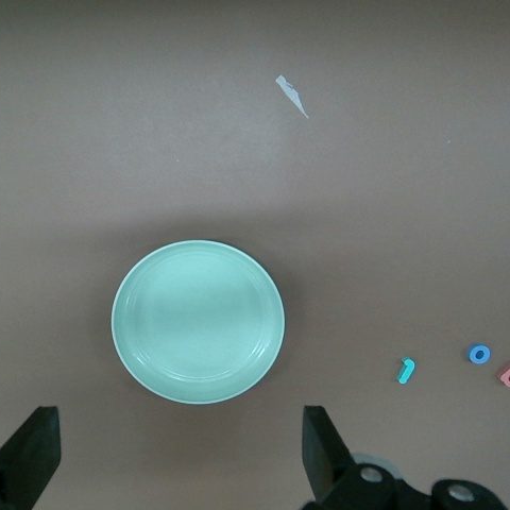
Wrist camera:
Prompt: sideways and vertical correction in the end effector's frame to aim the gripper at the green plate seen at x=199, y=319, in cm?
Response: left by 0.1 / down by 3.8

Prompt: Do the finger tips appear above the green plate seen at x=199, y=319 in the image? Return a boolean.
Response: false

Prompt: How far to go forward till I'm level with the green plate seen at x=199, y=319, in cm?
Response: 32.8

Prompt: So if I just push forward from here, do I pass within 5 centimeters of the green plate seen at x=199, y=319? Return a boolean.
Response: true

